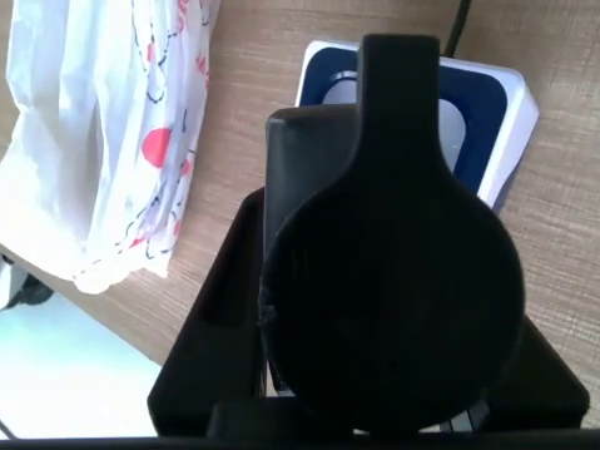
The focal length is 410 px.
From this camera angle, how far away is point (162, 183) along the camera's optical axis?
0.270 meters

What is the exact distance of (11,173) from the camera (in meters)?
0.341

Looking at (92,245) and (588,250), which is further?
(92,245)

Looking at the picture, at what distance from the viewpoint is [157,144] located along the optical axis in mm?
253

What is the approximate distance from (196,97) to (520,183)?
0.198 metres

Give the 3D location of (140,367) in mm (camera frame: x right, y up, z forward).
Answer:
(-550, -493, 1404)

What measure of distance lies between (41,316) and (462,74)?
201.7 centimetres

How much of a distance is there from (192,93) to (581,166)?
219 millimetres

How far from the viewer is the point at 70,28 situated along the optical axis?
0.341 meters

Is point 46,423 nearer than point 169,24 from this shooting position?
No

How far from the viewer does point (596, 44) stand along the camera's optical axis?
7.05 inches

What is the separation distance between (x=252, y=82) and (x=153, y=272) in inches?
6.62

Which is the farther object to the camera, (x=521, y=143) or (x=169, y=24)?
(x=169, y=24)

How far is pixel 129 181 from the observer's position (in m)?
0.257

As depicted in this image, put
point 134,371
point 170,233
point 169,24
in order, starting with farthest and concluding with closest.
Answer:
1. point 134,371
2. point 170,233
3. point 169,24

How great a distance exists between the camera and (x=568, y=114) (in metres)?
0.185

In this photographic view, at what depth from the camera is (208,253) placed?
0.298 metres

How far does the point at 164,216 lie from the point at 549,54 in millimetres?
240

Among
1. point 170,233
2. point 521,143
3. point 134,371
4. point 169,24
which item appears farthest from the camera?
point 134,371

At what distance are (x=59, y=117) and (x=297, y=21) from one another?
233 millimetres

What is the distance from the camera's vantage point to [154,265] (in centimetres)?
29.9

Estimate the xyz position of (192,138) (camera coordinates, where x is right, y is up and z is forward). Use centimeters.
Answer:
(-7.3, 5.8, 27.4)

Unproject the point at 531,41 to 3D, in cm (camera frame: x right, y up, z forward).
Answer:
(10.9, 8.7, 19.2)
